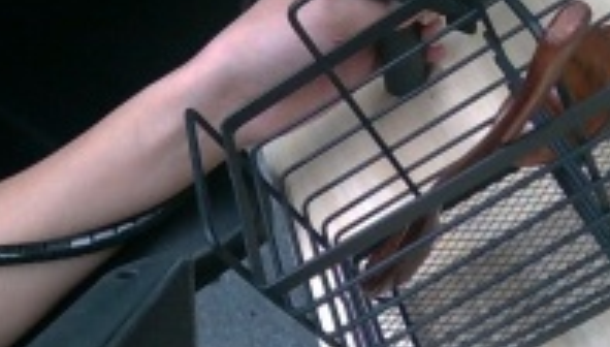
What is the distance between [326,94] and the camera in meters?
0.359

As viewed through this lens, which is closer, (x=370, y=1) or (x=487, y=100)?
(x=370, y=1)

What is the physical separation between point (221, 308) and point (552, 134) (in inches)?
49.07

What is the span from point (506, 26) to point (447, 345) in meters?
0.193

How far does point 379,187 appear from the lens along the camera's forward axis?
1.150 feet

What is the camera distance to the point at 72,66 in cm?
121.7

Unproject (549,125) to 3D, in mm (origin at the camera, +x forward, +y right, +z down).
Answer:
(164, 61, -12)

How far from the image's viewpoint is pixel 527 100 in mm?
149

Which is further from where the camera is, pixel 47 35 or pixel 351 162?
pixel 47 35

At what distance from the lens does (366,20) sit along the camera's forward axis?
1.070ft

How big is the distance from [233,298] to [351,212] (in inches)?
40.58

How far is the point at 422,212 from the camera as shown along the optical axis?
0.567ft

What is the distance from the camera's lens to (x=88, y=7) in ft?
3.775

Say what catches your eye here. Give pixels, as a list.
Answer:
- spoons (583, 57)
- basket (599, 134)

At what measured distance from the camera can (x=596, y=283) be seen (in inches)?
10.42

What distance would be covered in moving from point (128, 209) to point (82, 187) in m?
0.025

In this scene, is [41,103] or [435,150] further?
[41,103]

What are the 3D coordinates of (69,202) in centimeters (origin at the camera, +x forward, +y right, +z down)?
(35.8, -12.0, 1.6)
